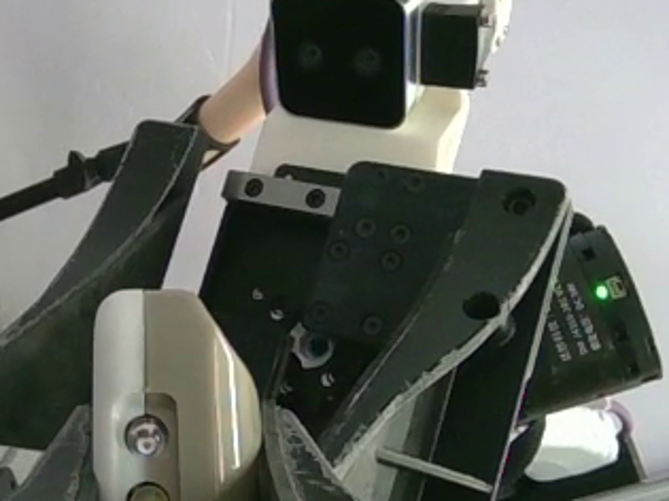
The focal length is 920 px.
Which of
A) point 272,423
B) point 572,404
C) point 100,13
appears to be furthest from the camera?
point 100,13

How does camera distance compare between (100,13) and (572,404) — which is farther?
(100,13)

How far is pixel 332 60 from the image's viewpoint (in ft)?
0.900

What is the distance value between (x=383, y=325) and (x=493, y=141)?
597mm

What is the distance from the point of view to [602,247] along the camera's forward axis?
12.25 inches

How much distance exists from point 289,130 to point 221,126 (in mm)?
340

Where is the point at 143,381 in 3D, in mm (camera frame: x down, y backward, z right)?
(16, -107, -23)

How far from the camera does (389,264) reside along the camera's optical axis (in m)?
0.251

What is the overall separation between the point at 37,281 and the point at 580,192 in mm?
487

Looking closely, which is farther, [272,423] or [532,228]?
[532,228]

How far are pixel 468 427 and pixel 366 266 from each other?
0.052 meters

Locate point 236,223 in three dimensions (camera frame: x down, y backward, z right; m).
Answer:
(-0.008, -0.284, -0.031)

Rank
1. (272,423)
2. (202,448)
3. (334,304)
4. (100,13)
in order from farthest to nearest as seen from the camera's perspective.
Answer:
(100,13)
(334,304)
(272,423)
(202,448)

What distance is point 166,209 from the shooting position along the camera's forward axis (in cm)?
25.3

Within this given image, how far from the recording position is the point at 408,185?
10.13 inches

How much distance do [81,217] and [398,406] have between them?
0.669m

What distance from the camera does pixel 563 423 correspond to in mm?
491

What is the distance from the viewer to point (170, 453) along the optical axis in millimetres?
105

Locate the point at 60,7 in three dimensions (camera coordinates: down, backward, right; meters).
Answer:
(-0.209, -0.772, -0.236)

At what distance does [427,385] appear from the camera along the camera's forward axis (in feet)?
0.646

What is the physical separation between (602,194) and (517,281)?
645 millimetres

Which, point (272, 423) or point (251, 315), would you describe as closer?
point (272, 423)

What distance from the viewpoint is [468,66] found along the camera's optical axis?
26.9 cm
